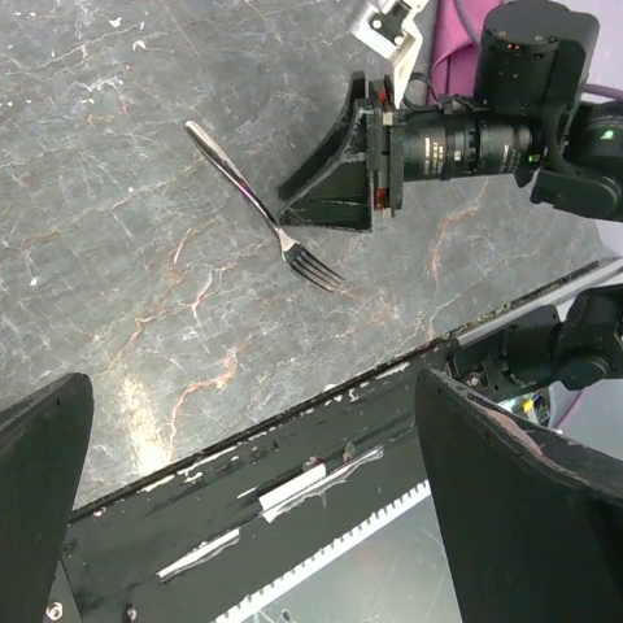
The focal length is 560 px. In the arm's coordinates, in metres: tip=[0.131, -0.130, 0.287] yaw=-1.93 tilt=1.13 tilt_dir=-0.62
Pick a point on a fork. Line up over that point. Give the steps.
Fork: at (300, 260)
Spot straight below the gripper: (62, 405)
Offset right in the picture ≈ 0.202 m
Offset up in the picture ≈ 0.131 m
Picture right, in the arm's axes = (cos(yaw), sin(yaw)) = (cos(-1.93), sin(-1.93)) = (-0.352, -0.936)
Picture up, in the arm's axes = (-sin(yaw), cos(yaw)) = (0.936, -0.352)
Move = offset right × picture right + offset up × picture up = 0.202 × (-0.352, -0.936) + 0.131 × (0.936, -0.352) = (0.052, -0.235) m
New position = tip + move = (0.131, -0.130) + (0.052, -0.235) = (0.183, -0.365) m
Distance to move = √(0.052² + (-0.235)²) = 0.241 m
Lined up before moving (within 0.02 m)? 0.241 ≥ 0.02, so no
